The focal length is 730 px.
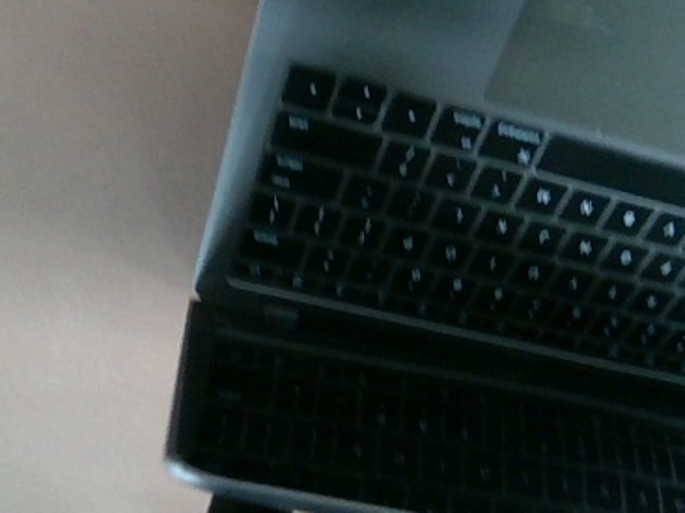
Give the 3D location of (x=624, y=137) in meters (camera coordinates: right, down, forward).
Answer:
(0.104, -0.045, 0.271)

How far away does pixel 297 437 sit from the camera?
10.70 inches

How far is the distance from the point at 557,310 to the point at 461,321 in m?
0.042

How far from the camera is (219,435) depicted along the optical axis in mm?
258

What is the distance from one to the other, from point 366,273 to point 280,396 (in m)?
0.063

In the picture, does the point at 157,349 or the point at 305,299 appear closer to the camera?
the point at 305,299

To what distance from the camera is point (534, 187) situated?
284 mm

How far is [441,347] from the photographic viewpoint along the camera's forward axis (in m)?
0.337

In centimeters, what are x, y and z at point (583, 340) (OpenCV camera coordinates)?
(10.9, 3.8, 33.7)

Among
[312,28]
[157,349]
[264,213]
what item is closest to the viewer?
[312,28]

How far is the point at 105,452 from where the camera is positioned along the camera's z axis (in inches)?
15.32

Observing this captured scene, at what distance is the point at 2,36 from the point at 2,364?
6.76 inches

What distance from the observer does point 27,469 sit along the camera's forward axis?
397 mm

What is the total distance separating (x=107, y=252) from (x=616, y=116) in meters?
0.211

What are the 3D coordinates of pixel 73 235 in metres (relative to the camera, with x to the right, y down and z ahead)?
(-0.114, -0.009, 0.300)

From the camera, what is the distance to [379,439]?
0.931ft

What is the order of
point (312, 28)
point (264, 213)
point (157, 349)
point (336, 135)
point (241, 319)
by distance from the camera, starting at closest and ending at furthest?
point (312, 28), point (336, 135), point (264, 213), point (241, 319), point (157, 349)

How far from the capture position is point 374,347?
0.324 m

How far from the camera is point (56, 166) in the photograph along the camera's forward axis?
27.9cm

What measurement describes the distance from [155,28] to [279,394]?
0.145 m

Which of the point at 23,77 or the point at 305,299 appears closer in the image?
the point at 23,77

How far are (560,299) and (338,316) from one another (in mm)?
97

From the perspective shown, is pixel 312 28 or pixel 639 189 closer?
pixel 312 28
